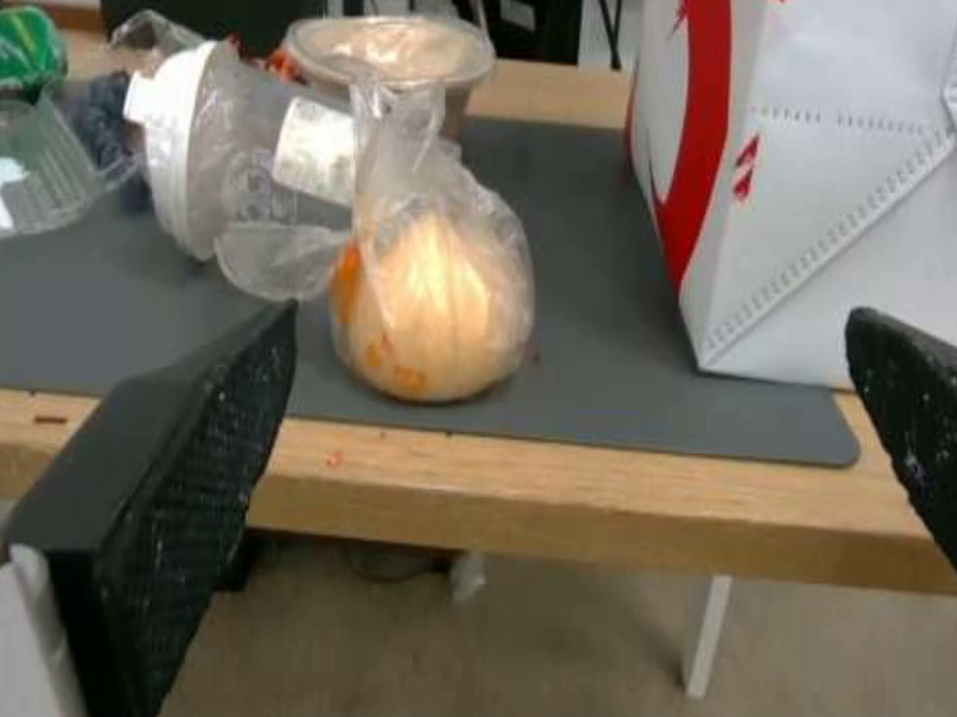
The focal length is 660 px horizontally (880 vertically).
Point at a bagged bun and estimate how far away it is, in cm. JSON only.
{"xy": [436, 296], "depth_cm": 27.3}
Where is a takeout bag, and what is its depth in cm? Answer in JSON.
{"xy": [918, 75], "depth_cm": 26.4}
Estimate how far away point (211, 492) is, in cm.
9.0
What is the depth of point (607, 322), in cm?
34.4
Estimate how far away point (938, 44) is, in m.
0.260
